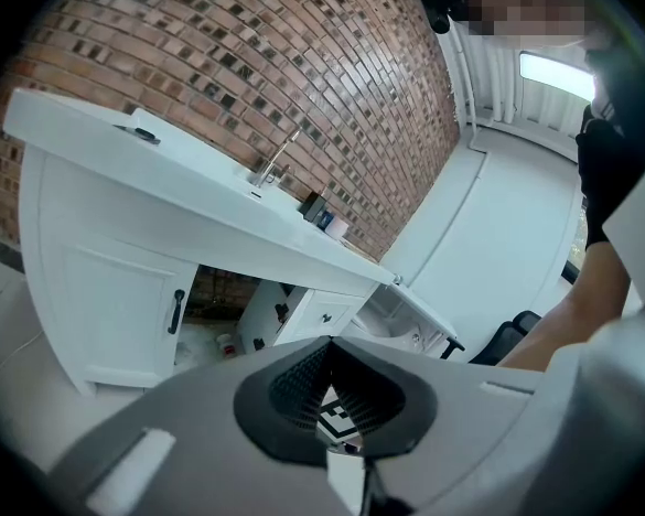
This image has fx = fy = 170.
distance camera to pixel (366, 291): 25.4 inches.
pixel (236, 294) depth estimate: 34.7 inches.
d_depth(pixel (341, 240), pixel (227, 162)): 10.8 inches.
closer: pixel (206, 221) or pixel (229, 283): Pixel (206, 221).
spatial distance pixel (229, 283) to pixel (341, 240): 24.5 inches.
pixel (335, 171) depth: 31.8 inches.
